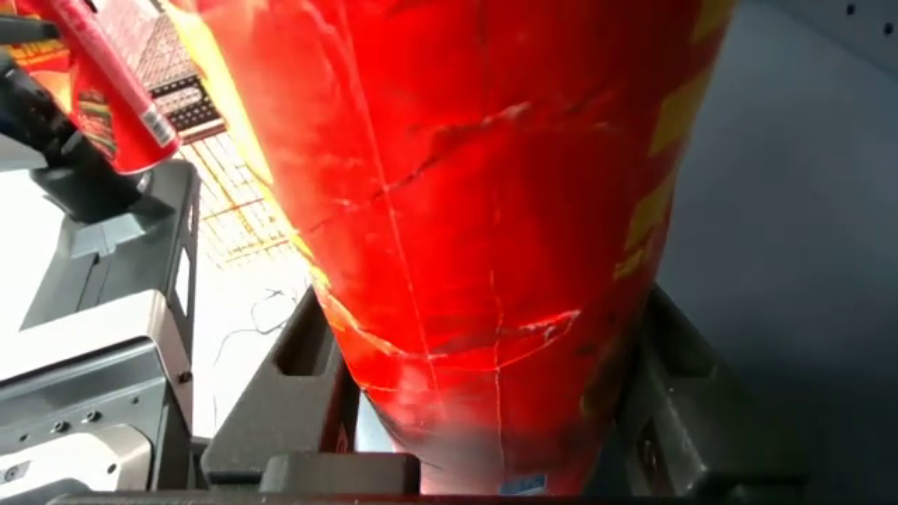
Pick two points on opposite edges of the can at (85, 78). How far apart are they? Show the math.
Real span ≈ 6.1 cm
Edge pixels: (56, 101), (117, 54)
Span in the image = √((117 - 56)² + (101 - 54)²) = 77 px
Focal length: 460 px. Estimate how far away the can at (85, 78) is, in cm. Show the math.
Depth = focal length × real span / span in the image = 460 × 6.1 / 77 = 36.4 cm
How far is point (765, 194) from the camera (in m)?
0.212
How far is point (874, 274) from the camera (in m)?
0.178
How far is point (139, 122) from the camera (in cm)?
40.1
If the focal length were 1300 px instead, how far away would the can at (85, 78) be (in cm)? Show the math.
Depth = focal length × real span / span in the image = 1300 × 6.1 / 77 = 103.0 cm
